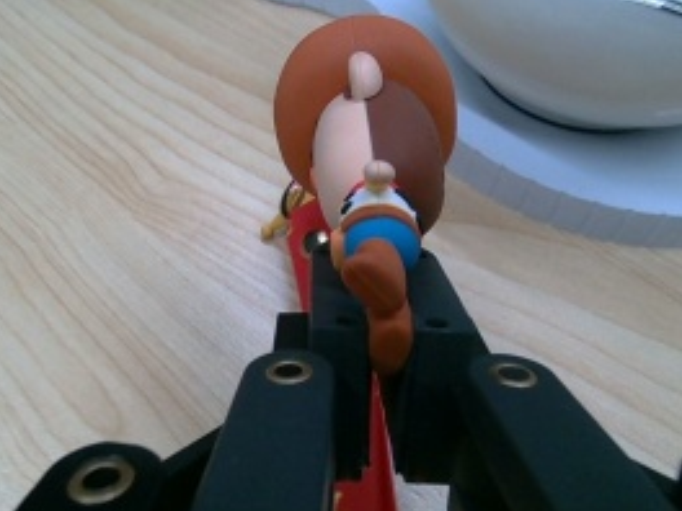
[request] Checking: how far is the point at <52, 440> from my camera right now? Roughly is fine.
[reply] 13 centimeters
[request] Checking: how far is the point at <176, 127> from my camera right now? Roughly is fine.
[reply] 20 centimeters
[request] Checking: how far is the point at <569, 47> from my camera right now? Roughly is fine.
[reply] 15 centimeters
